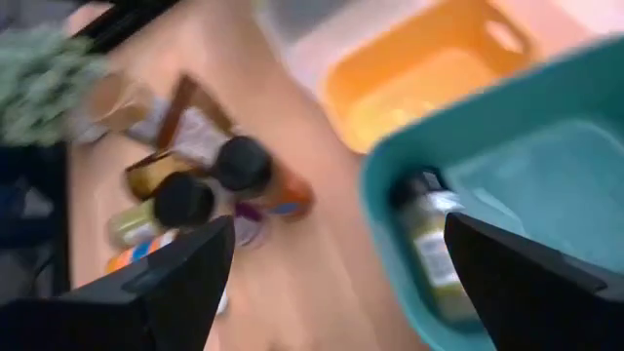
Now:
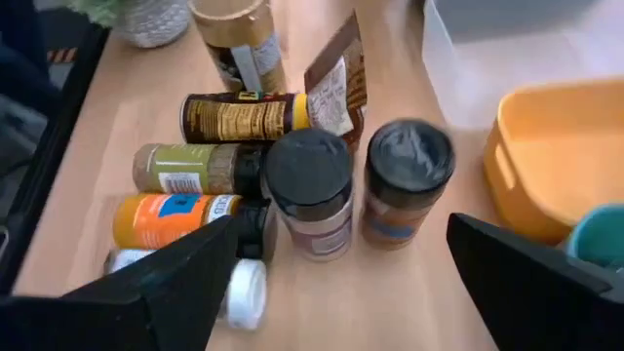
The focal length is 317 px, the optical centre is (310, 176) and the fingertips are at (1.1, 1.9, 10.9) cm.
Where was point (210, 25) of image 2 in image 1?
[108, 120]
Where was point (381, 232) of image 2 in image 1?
[276, 213]
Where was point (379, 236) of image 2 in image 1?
[280, 215]
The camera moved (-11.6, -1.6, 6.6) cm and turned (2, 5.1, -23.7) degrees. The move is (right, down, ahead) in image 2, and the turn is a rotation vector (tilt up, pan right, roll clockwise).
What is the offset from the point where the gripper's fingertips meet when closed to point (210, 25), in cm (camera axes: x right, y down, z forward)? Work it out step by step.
In image 1: (108, 120)
Lens distortion: small
Without the rotation = (108, 120) rotated by (-2, -5.1, 23.7) degrees = (109, 42)
Disparity in x = 109 - 210 = -101 px
Pixels from centre = 109 - 310 = -201 px
Depth = (focal length * move right - pixels from centre * move ahead) / disparity = (317 * (-11.6) - (-201) * 6.6) / (-101) = (-3677.2 - (-1326.6)) / (-101) = -2350.6 / (-101) = 23.3 cm
Right of the camera: about -7.5 cm
Down from the camera: about -11.2 cm
From the fingertips = (right, down, depth) - fingertips = (-7.5, -11.2, 23.3) - (1.1, 1.9, 10.9) = (-8.6, -13.1, 12.4) cm
Would closing now pinch that exact spot? no
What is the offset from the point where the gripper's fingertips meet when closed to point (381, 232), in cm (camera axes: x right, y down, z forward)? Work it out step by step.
In image 1: (276, 213)
Lens distortion: small
Without the rotation = (276, 213) rotated by (-2, -5.1, 23.7) degrees = (233, 202)
Disparity in x = 233 - 381 = -148 px
Pixels from centre = 233 - 310 = -77 px
Depth = (focal length * move right - pixels from centre * move ahead) / disparity = (317 * (-11.6) - (-77) * 6.6) / (-148) = (-3677.2 - (-508.2)) / (-148) = -3169 / (-148) = 21.4 cm
Right of the camera = (x - centre x) * depth / focal length = (381 - 310) * 21.4 / 317 = 4.8 cm
Down from the camera = (y - centre y) * depth / focal length = (232 - 176) * 21.4 / 317 = 3.8 cm
From the fingertips = (right, down, depth) - fingertips = (4.8, 3.8, 21.4) - (1.1, 1.9, 10.9) = (3.7, 1.9, 10.5) cm
Would closing now pinch that exact spot? no
